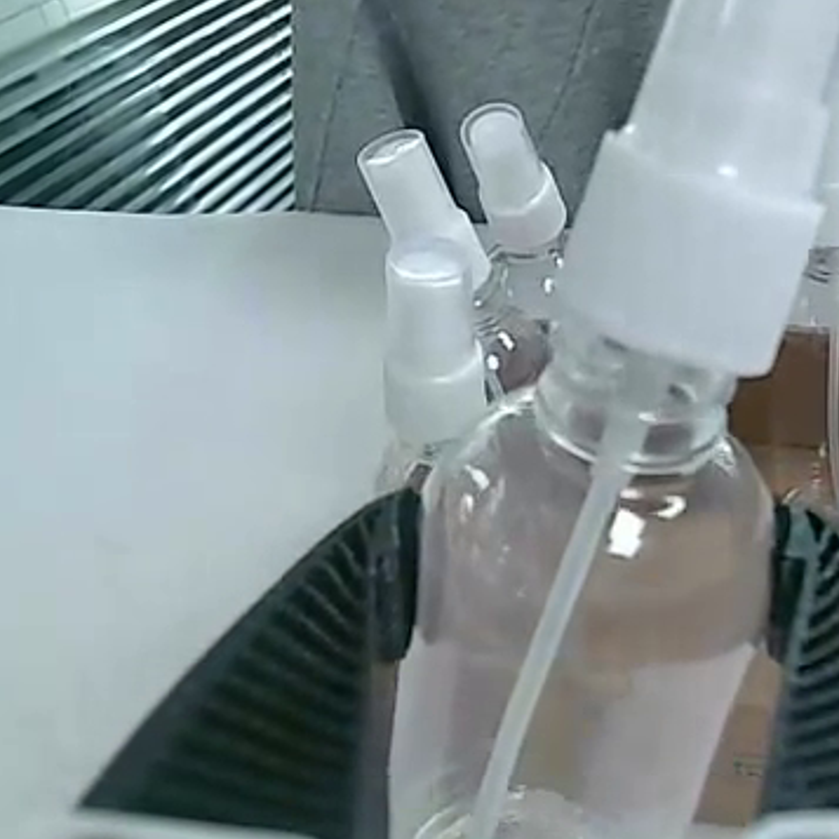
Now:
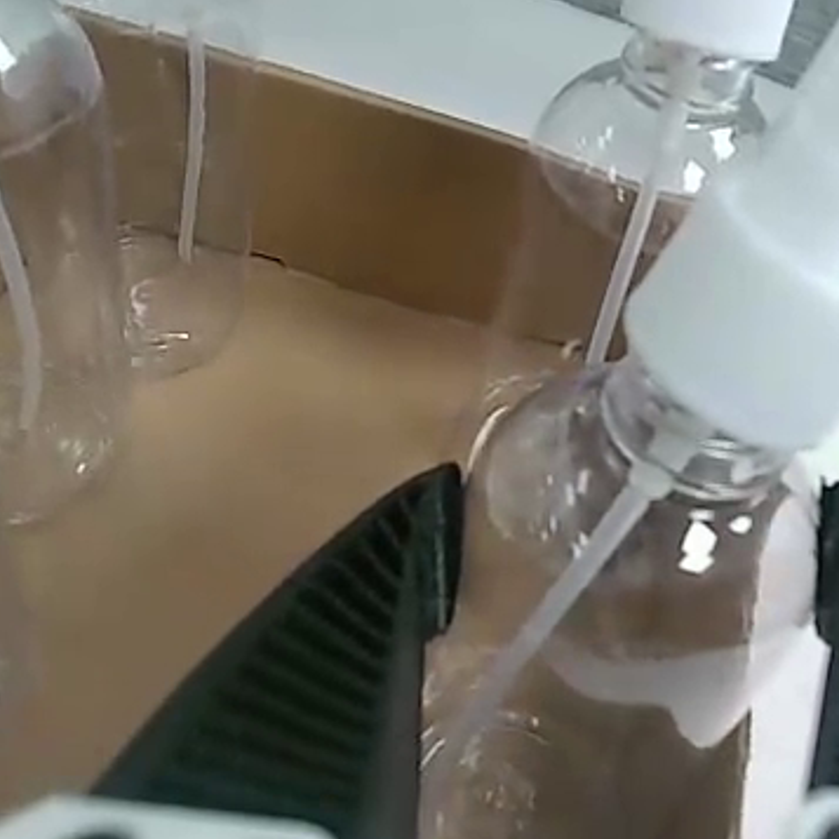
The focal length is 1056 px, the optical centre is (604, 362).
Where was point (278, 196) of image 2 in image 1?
hidden
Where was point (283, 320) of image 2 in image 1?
hidden
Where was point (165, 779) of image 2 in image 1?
on the gripper
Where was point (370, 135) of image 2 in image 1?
hidden
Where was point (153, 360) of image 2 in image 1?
hidden
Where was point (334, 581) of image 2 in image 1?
on the gripper
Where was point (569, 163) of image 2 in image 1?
[787, 324]
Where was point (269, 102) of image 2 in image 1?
hidden
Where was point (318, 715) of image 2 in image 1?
on the gripper
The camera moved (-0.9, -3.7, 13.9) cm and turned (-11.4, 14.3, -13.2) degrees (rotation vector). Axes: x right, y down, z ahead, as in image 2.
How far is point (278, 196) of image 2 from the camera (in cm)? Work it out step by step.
In image 1: hidden, so can't triangulate
Estimated depth: about 23.8 cm
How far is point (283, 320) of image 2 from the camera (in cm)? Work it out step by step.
In image 1: hidden, so can't triangulate
Estimated depth: about 24.5 cm
